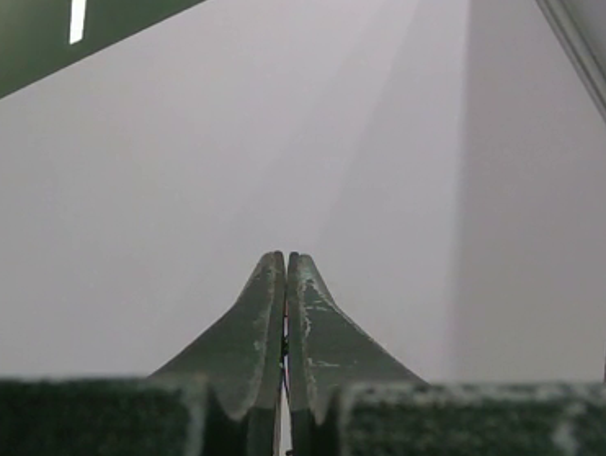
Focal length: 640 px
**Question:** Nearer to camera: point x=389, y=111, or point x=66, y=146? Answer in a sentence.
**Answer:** Between point x=389, y=111 and point x=66, y=146, the one more in the foreground is point x=66, y=146.

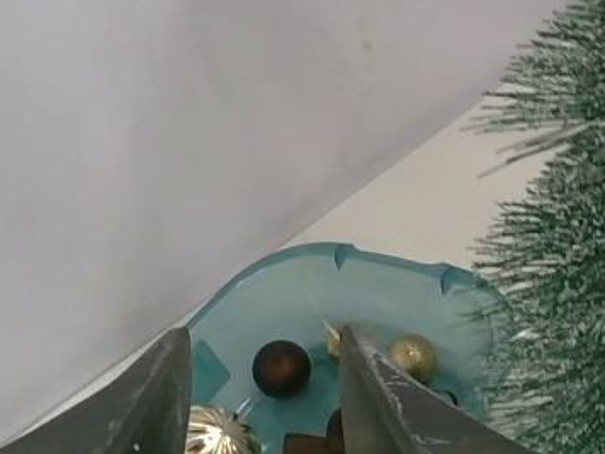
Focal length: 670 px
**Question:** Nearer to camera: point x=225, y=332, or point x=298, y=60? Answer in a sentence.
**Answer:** Between point x=225, y=332 and point x=298, y=60, the one more in the foreground is point x=225, y=332.

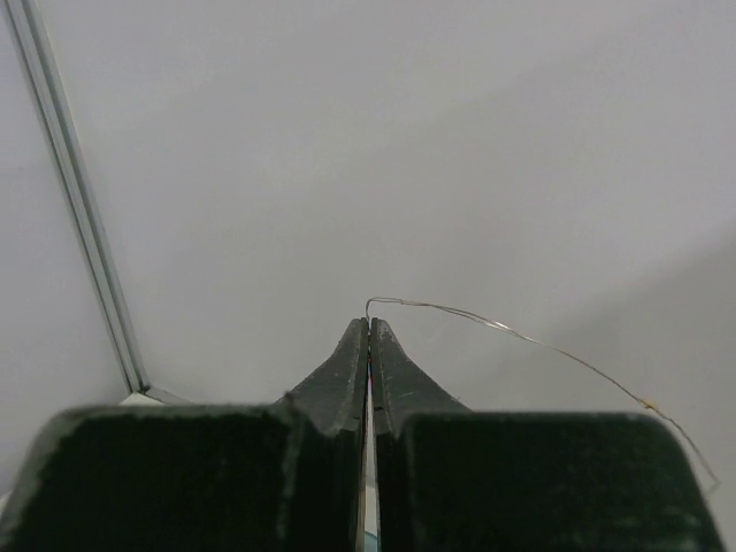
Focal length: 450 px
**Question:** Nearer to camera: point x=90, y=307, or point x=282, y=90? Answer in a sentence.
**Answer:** Between point x=90, y=307 and point x=282, y=90, the one more in the foreground is point x=282, y=90.

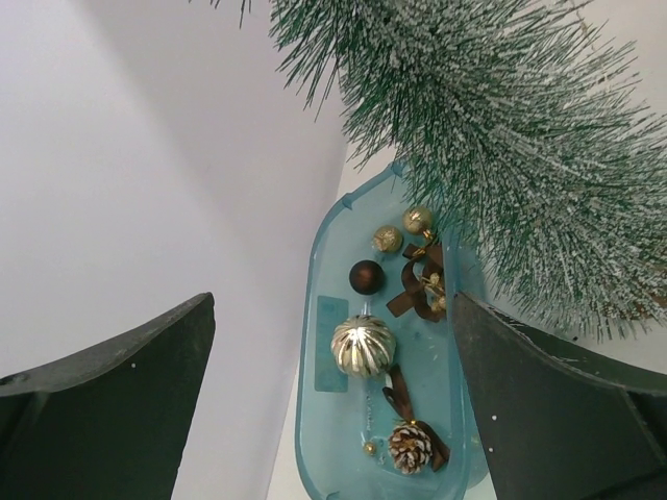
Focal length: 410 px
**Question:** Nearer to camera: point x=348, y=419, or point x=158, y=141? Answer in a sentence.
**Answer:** Between point x=348, y=419 and point x=158, y=141, the one more in the foreground is point x=348, y=419.

